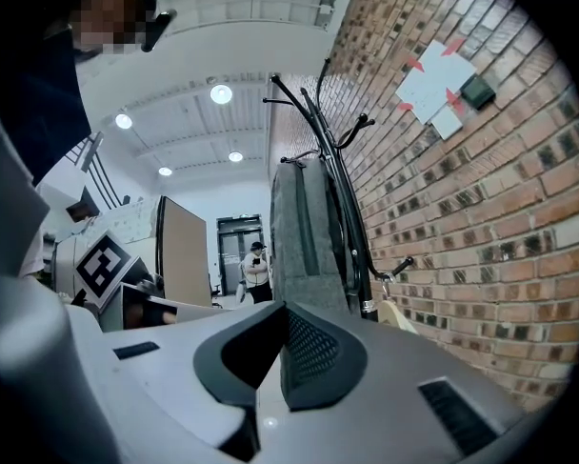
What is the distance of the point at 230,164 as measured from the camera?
15.512ft

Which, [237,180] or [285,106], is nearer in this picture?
[285,106]

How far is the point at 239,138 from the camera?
3864 millimetres

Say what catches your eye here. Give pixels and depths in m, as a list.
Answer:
- coat rack (320, 131): 0.350 m

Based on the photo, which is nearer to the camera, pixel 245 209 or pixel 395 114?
pixel 395 114

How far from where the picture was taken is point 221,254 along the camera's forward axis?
168.06 inches

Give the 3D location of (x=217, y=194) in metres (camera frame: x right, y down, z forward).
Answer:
(-2.434, -1.258, 4.481)

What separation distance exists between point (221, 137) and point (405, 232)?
485.9 cm

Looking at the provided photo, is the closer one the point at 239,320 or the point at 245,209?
the point at 239,320

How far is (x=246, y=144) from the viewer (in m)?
4.138

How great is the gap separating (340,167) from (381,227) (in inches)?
19.23

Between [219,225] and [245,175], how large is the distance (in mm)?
1952

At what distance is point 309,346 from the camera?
78mm

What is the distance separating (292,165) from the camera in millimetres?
250

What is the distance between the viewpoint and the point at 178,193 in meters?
4.178

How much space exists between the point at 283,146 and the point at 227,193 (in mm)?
2950

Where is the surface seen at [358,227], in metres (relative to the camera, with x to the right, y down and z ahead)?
(0.158, -0.011, 0.310)

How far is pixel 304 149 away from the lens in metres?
1.501
